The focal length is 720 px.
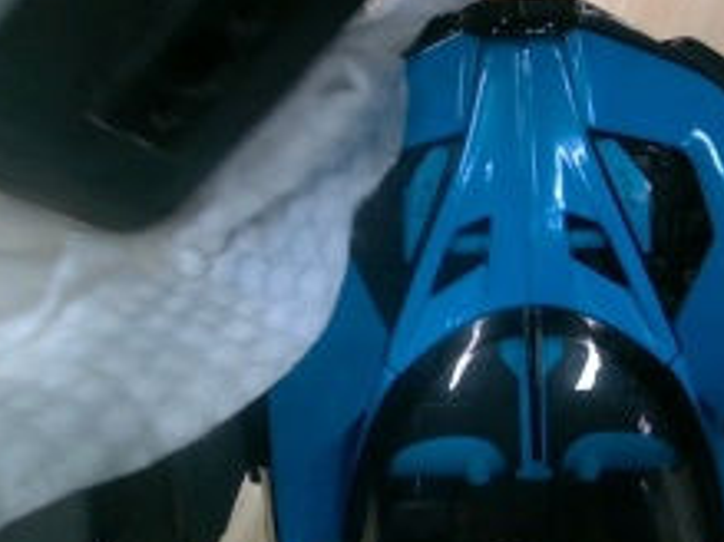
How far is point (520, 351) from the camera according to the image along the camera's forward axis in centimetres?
7.1

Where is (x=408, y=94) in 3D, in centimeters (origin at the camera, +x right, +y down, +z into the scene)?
(0.5, -1.8, 7.2)

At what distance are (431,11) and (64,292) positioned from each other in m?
0.045

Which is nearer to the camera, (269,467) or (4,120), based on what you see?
(4,120)

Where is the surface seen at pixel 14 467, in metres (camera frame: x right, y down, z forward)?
(-0.027, 0.016, 0.062)

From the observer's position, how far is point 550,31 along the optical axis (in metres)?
0.069

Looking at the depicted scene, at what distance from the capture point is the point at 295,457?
79 millimetres

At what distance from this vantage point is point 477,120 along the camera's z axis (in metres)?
0.070

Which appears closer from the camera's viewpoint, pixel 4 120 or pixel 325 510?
pixel 4 120

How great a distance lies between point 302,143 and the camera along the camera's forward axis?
74 millimetres

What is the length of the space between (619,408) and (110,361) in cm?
5.0

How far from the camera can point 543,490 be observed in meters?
0.072

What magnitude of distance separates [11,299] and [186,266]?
0.016m

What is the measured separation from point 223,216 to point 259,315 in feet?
0.037

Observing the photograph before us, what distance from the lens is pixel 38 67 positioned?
0.057 m

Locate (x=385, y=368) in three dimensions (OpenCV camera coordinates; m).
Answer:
(0.003, 0.010, 0.074)

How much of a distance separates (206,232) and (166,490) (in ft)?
0.082

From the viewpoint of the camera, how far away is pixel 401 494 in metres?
0.075

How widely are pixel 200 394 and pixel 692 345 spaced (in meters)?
0.051

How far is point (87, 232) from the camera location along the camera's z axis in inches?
2.81
